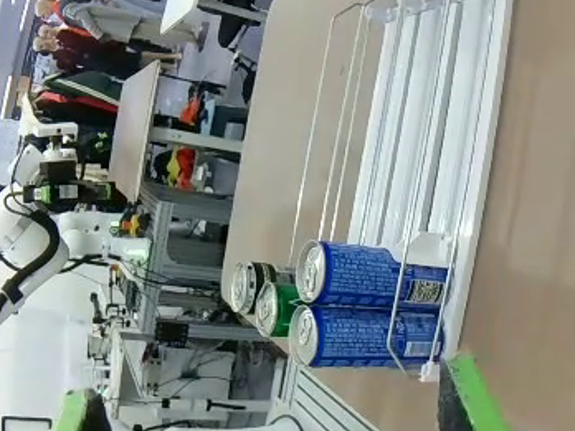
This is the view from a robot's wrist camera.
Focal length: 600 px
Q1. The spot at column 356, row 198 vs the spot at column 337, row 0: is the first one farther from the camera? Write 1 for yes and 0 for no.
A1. 0

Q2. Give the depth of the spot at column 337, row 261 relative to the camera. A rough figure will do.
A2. Around 48 cm.

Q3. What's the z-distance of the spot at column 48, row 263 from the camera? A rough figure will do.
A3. Around 102 cm.

